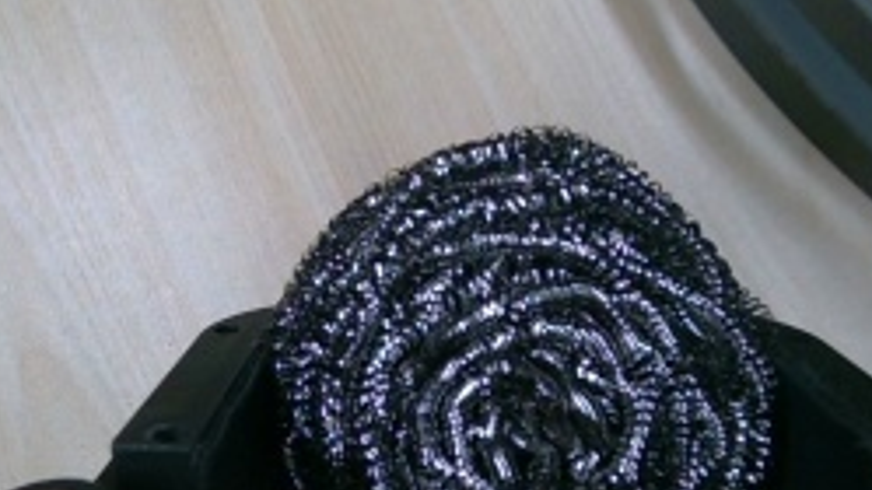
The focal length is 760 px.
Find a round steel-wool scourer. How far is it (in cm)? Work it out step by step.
Pixel: (527, 372)
Edge pixels: (287, 413), (772, 376)
Size in pixels = √((772 - 287)² + (413 - 376)²) = 486 px
Actual size ≈ 4.7 cm
Distance = focal length × actual size / size in pixels = 760 × 4.7 / 486 = 7.3 cm
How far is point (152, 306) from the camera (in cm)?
16.8
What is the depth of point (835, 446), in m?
0.067
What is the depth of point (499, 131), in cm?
16.8
